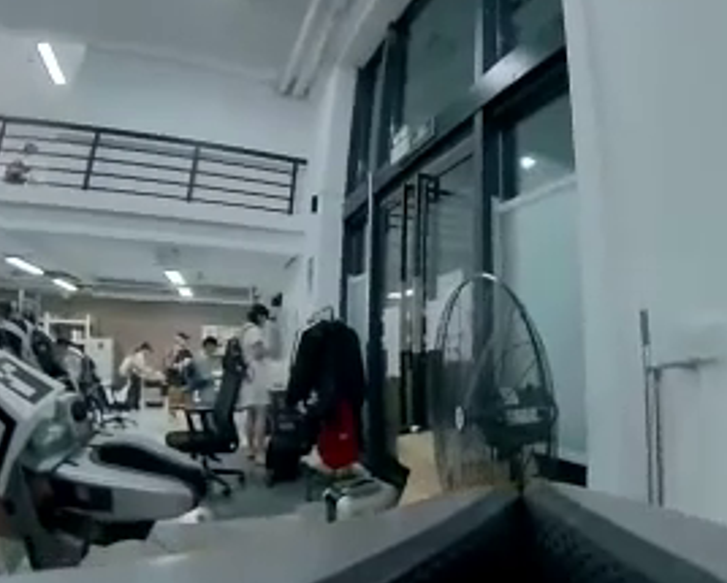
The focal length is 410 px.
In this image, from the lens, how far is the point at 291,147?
585.4cm

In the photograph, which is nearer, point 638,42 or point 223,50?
point 638,42

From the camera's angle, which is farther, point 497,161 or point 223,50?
point 223,50

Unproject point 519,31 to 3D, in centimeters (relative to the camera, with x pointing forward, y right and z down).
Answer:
(211.9, 82.7, -159.8)

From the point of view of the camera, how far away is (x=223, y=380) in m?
4.178

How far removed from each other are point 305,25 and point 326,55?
1.874 feet

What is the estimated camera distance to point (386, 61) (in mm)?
4035

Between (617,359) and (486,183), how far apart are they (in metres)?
1.438

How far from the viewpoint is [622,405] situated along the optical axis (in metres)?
0.916

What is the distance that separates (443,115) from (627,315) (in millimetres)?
2069

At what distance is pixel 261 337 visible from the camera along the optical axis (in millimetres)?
4905

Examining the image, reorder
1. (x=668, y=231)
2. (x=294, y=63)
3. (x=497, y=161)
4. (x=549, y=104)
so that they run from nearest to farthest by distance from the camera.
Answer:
(x=668, y=231)
(x=549, y=104)
(x=497, y=161)
(x=294, y=63)

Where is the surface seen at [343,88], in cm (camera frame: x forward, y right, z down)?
(492.1, -35.8, -245.1)

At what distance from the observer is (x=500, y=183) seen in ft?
7.061

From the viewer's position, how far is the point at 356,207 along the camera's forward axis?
4264mm

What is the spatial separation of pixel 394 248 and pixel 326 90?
281.6 centimetres

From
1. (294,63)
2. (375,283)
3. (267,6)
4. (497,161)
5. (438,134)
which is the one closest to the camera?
(497,161)

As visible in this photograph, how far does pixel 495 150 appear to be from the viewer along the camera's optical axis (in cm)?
218.1

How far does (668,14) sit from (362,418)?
3.401 m

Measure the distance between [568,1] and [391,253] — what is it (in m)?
2.507

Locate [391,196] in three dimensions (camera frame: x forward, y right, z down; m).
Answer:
(3.586, 0.223, -0.820)

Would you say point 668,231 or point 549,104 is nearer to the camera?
point 668,231

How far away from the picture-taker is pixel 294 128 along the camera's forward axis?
5.881 m
